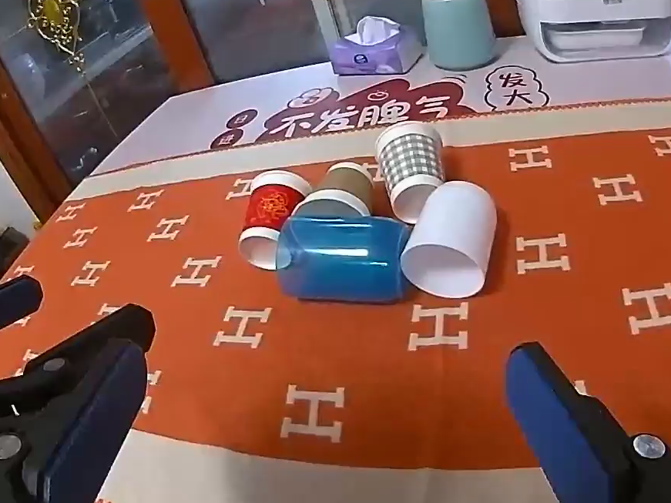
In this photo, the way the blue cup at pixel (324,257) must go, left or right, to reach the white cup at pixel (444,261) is right.
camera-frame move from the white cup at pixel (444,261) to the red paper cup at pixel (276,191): 14 centimetres left, 6 centimetres up and 11 centimetres forward
